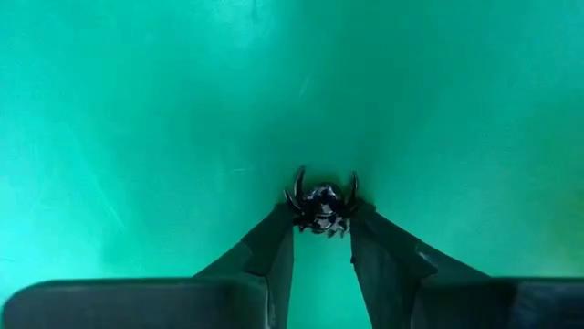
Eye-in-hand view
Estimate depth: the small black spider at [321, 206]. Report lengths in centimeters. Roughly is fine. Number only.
10
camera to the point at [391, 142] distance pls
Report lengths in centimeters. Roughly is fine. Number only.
10
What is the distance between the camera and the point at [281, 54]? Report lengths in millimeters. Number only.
87
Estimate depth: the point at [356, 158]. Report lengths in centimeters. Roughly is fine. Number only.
10
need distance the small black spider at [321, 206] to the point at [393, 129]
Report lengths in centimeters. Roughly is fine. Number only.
4
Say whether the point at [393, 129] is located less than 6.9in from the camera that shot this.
Yes
